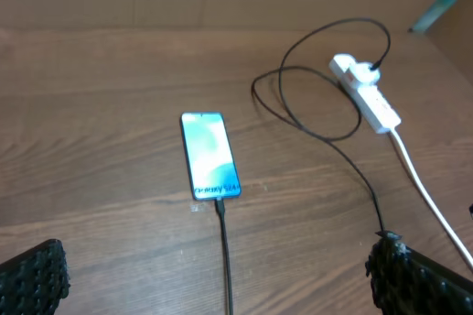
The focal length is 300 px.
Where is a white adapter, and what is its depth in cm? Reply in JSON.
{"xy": [359, 78], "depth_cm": 61.7}
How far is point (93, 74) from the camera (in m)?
0.521
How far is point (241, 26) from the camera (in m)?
0.696
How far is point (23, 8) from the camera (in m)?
0.516
